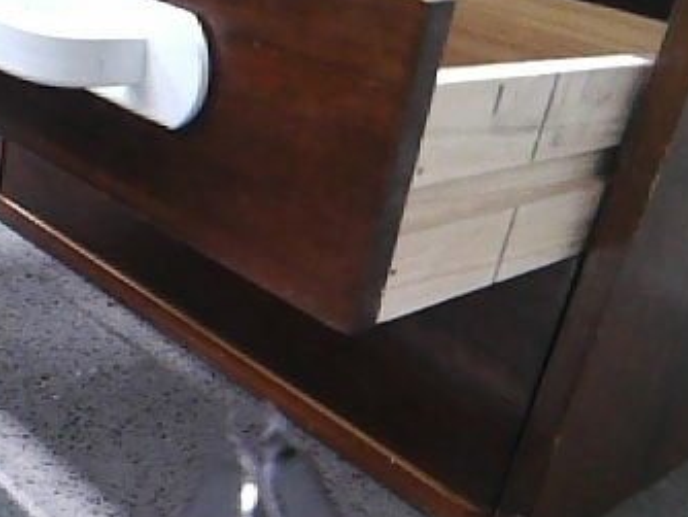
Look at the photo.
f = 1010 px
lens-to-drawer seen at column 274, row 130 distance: 9.4 inches.
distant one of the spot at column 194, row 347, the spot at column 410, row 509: The spot at column 194, row 347.
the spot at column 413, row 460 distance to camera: 14.4 inches.
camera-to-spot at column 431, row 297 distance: 10.2 inches.
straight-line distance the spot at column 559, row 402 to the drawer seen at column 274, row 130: 5.6 inches.
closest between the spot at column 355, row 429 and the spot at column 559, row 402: The spot at column 559, row 402.
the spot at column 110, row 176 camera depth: 11.1 inches.
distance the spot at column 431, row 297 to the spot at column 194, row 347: 7.9 inches.
